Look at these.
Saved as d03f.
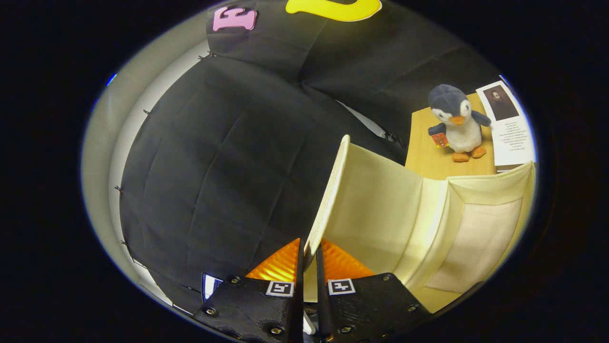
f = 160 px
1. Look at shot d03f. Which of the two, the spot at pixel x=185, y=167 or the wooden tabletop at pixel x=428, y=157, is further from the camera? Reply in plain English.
When the spot at pixel x=185, y=167 and the wooden tabletop at pixel x=428, y=157 are compared by camera distance, the farther is the spot at pixel x=185, y=167.
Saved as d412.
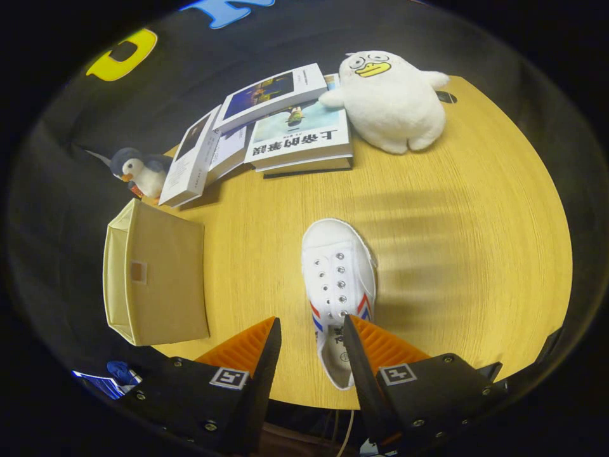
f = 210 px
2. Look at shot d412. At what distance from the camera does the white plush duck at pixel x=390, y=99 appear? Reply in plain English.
The white plush duck at pixel x=390, y=99 is at a depth of 7.7 inches.
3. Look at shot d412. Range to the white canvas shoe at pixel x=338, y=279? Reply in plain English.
The white canvas shoe at pixel x=338, y=279 appears at a camera distance of 8.6 inches.
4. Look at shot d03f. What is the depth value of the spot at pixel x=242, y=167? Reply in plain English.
The spot at pixel x=242, y=167 appears at a camera distance of 28.6 inches.
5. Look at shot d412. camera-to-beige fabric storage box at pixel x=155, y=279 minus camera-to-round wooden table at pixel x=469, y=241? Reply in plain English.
Depth-wise, the beige fabric storage box at pixel x=155, y=279 exceeds the round wooden table at pixel x=469, y=241 by 2.1 inches.
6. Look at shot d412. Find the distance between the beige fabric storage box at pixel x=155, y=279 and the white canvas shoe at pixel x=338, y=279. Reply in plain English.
The actual distance between the beige fabric storage box at pixel x=155, y=279 and the white canvas shoe at pixel x=338, y=279 is close to 11.3 inches.
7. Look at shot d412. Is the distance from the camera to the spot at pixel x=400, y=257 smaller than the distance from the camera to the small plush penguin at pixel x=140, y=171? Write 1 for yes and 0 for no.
1
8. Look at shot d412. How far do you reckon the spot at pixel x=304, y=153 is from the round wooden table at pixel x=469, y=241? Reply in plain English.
Taking depth into account, the spot at pixel x=304, y=153 and the round wooden table at pixel x=469, y=241 are 10.6 inches apart.
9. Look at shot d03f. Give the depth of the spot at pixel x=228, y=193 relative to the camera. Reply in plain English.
The distance between the lens and the spot at pixel x=228, y=193 is 27.4 inches.
